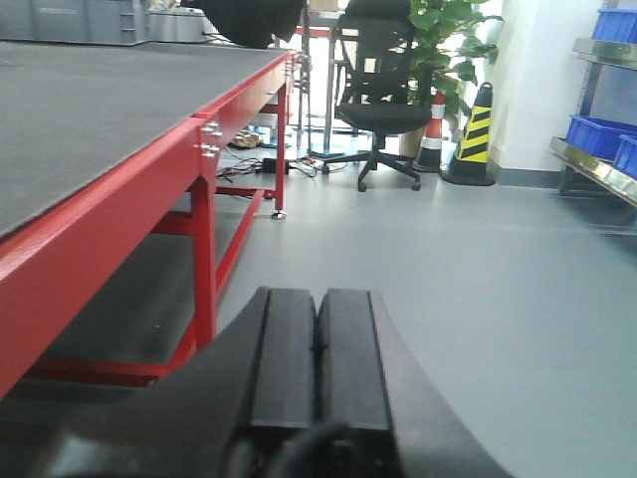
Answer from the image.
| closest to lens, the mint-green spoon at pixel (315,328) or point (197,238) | no mint-green spoon in view |
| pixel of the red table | (118,214) |
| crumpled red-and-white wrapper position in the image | not in the image |
